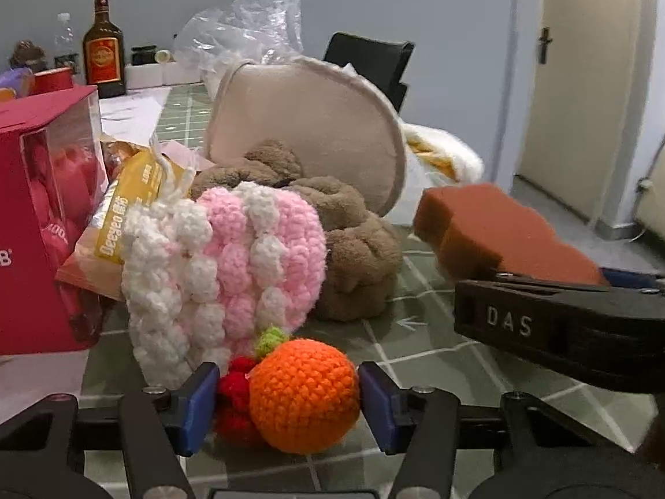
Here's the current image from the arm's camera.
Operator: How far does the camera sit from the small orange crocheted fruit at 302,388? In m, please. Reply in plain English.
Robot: Measured from the camera, the small orange crocheted fruit at 302,388 is 0.127 metres away.
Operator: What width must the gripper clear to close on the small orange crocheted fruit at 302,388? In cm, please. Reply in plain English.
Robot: From the image, the width of the small orange crocheted fruit at 302,388 is estimated at 3.4 centimetres.
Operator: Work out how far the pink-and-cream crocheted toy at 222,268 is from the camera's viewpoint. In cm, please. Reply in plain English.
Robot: Measured from the camera, the pink-and-cream crocheted toy at 222,268 is 16.8 centimetres away.
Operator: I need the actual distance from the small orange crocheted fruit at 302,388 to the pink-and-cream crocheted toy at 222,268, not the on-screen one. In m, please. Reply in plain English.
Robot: Straight-line distance, the small orange crocheted fruit at 302,388 to the pink-and-cream crocheted toy at 222,268: 0.063 metres.
